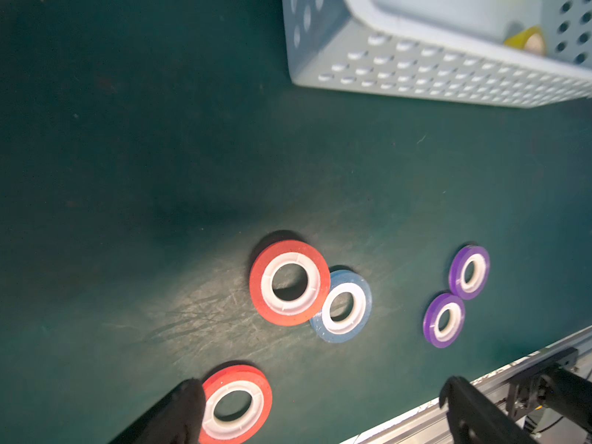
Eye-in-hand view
What distance is the blue tape roll at (334, 332) from the robot's fingertips, in cm? Answer in a sentence. -> The gap between the jaw tips and the blue tape roll at (334, 332) is about 10.0 centimeters.
What distance is the red tape roll at (279, 312) from the robot's fingertips, in cm? Answer in a sentence. -> The gap between the jaw tips and the red tape roll at (279, 312) is about 7.6 centimeters.
